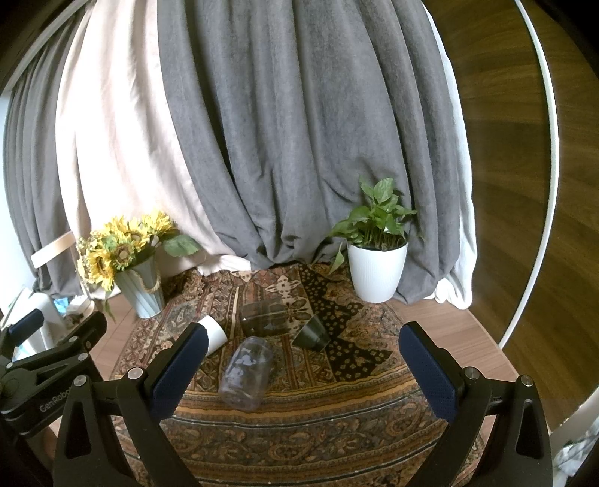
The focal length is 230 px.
<question>The patterned cloth or the white plant pot located at column 377, row 271, farther from camera?</question>
<answer>the white plant pot</answer>
<question>Would you mind estimating how wide the white plant pot located at column 377, row 271 is?</question>
<answer>about 118 mm</answer>
